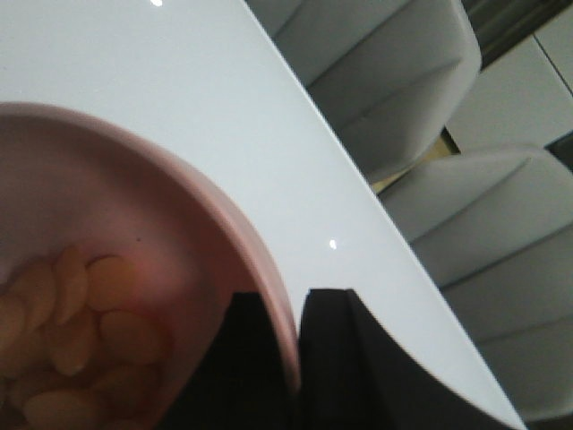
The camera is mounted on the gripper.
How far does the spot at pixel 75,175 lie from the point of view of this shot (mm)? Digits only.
135

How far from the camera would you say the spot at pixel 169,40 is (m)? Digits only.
0.508

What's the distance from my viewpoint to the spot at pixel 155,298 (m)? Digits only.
0.158

